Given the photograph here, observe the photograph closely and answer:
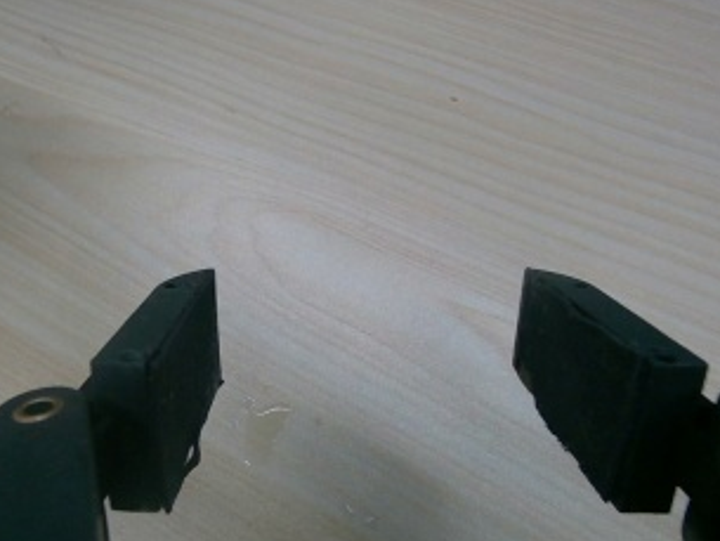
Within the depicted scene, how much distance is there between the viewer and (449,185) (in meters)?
0.191

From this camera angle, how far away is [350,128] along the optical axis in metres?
0.202

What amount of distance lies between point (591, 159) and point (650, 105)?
0.160 feet

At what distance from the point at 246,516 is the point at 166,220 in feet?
0.319

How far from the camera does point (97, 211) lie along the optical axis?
0.554 feet

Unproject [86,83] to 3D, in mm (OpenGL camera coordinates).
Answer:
(-113, 77, -203)

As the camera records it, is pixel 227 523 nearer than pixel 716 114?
Yes

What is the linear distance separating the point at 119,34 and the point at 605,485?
9.72 inches

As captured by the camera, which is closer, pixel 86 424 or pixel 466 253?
pixel 86 424

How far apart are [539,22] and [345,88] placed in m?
0.110

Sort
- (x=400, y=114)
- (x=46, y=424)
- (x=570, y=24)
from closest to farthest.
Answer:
(x=46, y=424)
(x=400, y=114)
(x=570, y=24)

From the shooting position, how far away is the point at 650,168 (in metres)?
0.205

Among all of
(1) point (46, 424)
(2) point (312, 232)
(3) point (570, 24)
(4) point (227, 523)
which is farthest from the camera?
(3) point (570, 24)

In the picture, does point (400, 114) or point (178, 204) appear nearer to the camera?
point (178, 204)

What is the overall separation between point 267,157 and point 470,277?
8.6 cm

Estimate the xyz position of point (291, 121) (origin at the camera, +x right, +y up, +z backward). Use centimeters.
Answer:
(-2.7, 5.9, -20.1)

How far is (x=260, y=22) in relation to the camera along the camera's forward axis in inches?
9.29

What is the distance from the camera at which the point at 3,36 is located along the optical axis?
0.706 feet

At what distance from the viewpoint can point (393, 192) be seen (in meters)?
0.186

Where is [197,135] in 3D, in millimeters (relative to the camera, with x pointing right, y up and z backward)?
(-63, 52, -193)

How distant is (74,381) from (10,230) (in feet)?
0.205

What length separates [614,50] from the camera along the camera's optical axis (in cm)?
24.7

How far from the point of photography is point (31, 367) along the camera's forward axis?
0.454 ft
